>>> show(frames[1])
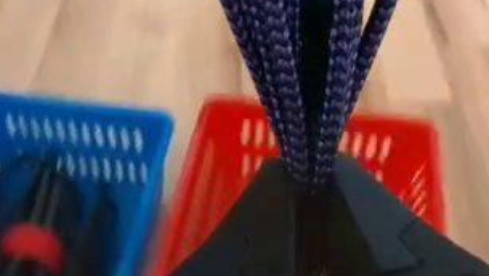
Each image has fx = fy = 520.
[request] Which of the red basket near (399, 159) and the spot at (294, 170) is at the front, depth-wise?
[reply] spot at (294, 170)
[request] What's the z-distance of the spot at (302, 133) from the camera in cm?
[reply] 9.2
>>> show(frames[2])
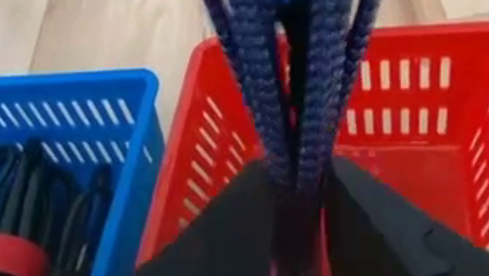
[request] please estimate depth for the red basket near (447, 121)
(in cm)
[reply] 20.1
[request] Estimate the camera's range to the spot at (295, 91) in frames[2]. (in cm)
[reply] 8.7
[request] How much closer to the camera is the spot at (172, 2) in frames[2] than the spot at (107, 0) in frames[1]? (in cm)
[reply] 9.0
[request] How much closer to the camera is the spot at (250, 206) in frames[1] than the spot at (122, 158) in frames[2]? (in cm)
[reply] 15.0
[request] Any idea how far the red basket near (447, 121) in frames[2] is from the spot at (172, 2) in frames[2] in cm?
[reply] 17.5
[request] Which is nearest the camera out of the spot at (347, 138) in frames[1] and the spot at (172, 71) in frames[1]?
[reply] spot at (347, 138) in frames[1]
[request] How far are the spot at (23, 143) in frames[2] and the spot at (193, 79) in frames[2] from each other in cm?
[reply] 9.8
